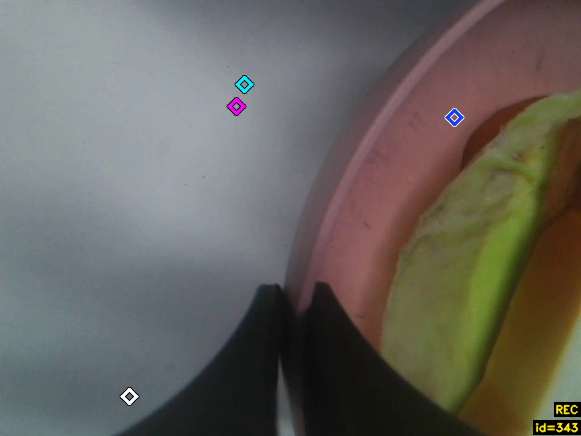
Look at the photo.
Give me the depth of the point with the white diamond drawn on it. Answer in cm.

22.2 centimetres

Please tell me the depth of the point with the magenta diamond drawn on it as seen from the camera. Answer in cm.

21.1 centimetres

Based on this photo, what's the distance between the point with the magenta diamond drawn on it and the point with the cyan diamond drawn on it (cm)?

1.1 centimetres

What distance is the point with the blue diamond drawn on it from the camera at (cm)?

12.5 centimetres

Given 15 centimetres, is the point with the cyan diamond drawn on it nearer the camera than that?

Nope

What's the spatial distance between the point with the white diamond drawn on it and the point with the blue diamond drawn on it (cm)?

19.6 centimetres

